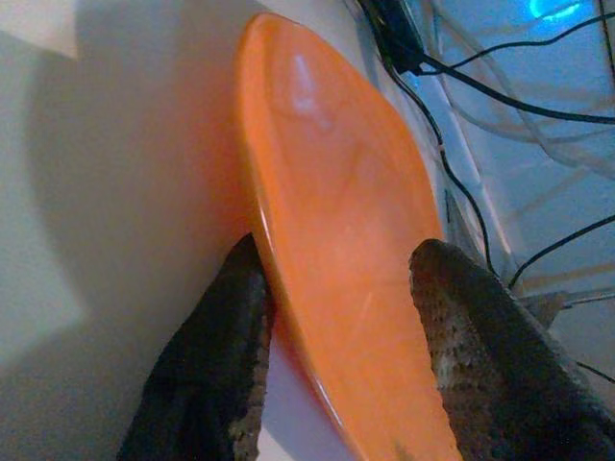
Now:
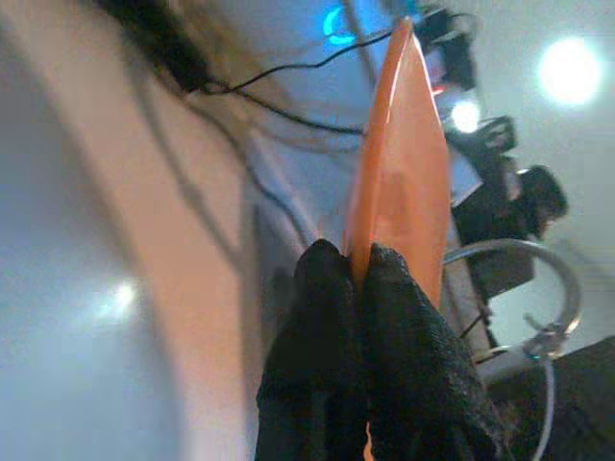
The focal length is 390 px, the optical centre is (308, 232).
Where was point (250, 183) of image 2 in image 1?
[442, 168]
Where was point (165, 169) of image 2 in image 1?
hidden
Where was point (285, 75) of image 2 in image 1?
[507, 54]
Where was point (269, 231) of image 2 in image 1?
[456, 219]
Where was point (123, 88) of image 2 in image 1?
[358, 66]
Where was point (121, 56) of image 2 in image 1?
[357, 36]
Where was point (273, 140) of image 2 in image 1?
[473, 125]
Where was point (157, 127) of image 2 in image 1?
hidden
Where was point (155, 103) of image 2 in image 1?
[378, 81]
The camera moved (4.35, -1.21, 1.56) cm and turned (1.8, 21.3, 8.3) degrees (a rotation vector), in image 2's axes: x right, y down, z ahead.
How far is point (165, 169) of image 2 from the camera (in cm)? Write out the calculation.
Same point in image 1: hidden, so can't triangulate
Depth by eye ≈ 29.5 cm
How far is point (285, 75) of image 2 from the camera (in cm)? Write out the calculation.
Same point in image 1: (507, 54)
Lens distortion: small
With the camera's turn undone = (507, 54) rotated by (-1.8, -21.3, -8.3) degrees = (323, 71)
Shift in x = 323 − 285 = 38 px
Pixels from centre = 323 − 308 = 15 px
Depth = (focal length × move right − pixels from centre × move ahead) / shift = (390 × 4.35 − 15 × 1.56) / 38 = (1696.5 − 23.4) / 38 = 1673.1 / 38 = 44.0 cm
